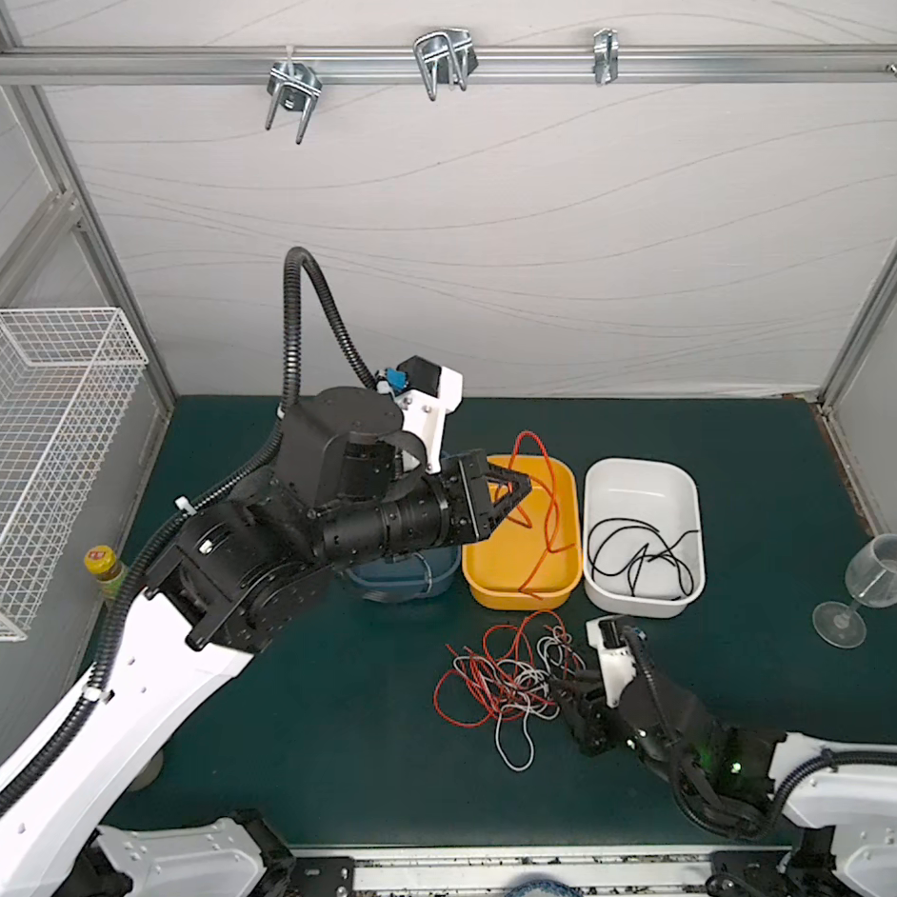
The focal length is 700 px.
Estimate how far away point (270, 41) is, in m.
0.818
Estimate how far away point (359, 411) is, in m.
0.436
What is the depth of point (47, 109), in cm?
86.8
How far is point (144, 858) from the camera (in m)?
0.511
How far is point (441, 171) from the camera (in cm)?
94.1
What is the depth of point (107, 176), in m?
0.944
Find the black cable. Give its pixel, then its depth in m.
(676, 560), 1.023 m
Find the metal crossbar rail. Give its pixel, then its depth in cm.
(270, 66), 78.7 cm
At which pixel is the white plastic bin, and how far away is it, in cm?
(644, 533), 106.7 cm
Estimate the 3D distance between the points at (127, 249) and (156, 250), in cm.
4.2
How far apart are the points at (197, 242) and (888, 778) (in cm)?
103.6
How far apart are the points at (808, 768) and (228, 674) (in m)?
0.467
